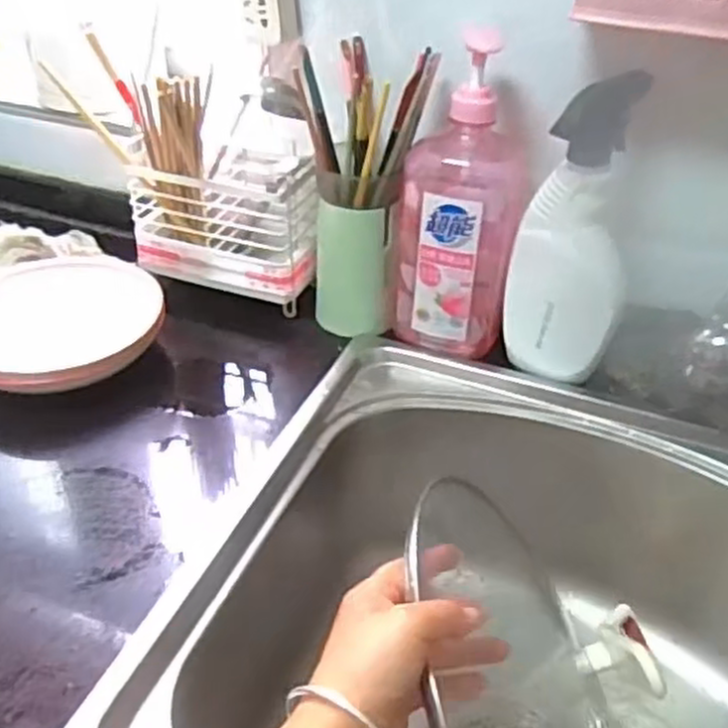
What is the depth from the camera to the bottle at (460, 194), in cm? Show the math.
Edges: (486, 29), (440, 352)
Physical size across the view ~ 27.1 cm
Size in pixels = sqrt((486 - 440)**2 + (352 - 29)**2) = 326 px
Focal length ~ 770 px
Distance = focal length * physical size / size in pixels = 770 * 27.1 / 326 = 64.0 cm
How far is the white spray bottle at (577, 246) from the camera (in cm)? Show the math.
Edges: (609, 77), (558, 381)
Physical size across the view ~ 24.0 cm
Size in pixels = sqrt((609 - 558)**2 + (381 - 77)**2) = 308 px
Distance = focal length * physical size / size in pixels = 770 * 24.0 / 308 = 60.0 cm
